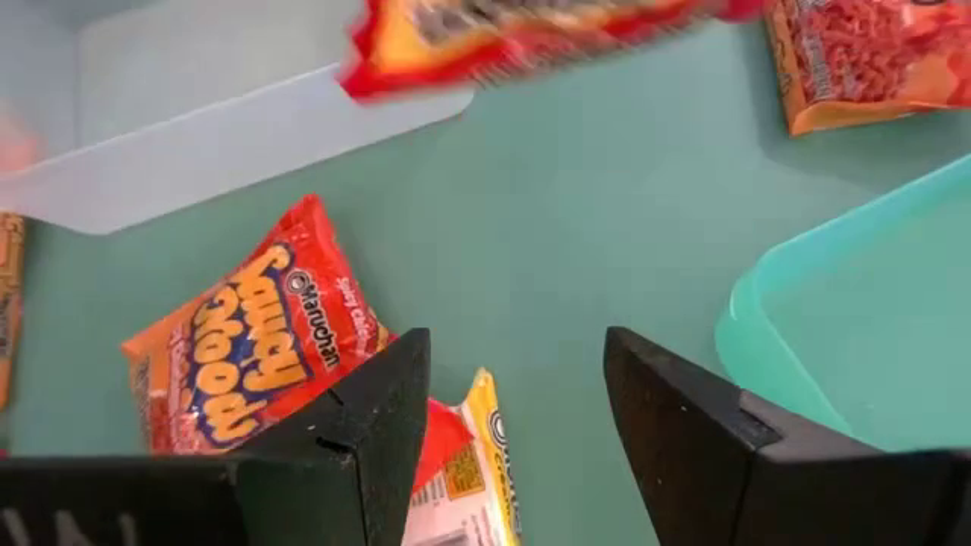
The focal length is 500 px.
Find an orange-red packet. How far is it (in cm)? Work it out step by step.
Position in the image: (258, 346)
Opposite edges: (142, 420), (349, 268)
Apparent span = sqrt((349 - 142)**2 + (420 - 268)**2) = 257 px
Real span ~ 10.1 cm
Distance from the camera = focal length * real span / apparent span = 500 * 10.1 / 257 = 19.6 cm
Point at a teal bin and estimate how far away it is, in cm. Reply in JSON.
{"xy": [844, 328], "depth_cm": 21.7}
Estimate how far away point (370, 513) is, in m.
0.063
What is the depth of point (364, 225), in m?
0.261
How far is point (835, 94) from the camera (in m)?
0.231
